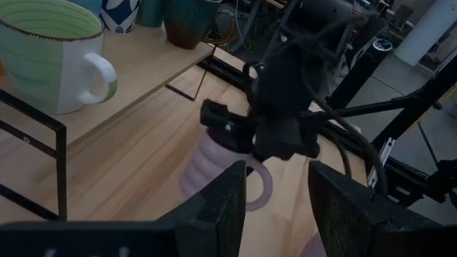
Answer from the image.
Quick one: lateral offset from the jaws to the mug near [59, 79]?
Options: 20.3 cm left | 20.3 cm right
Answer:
20.3 cm left
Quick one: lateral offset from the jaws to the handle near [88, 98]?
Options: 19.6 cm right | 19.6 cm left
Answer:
19.6 cm left
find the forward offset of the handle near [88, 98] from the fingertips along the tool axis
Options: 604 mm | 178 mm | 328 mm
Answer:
178 mm
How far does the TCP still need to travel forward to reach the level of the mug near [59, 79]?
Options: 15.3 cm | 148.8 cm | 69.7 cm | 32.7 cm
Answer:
15.3 cm
